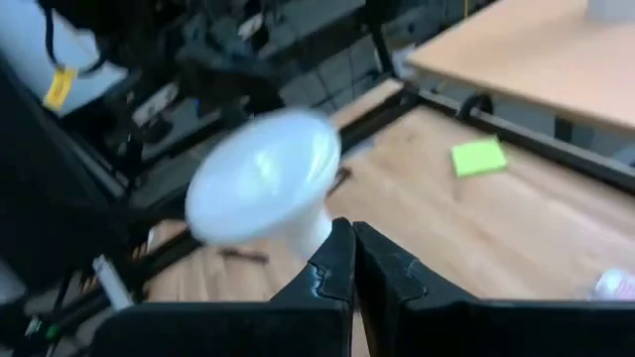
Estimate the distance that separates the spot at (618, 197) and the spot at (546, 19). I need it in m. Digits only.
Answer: 0.656
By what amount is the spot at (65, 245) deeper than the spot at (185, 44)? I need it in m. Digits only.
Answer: 2.101
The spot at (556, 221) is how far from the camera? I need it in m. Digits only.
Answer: 0.411
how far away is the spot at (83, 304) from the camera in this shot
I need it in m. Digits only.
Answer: 0.691
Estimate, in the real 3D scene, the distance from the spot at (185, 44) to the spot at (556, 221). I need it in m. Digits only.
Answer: 0.471
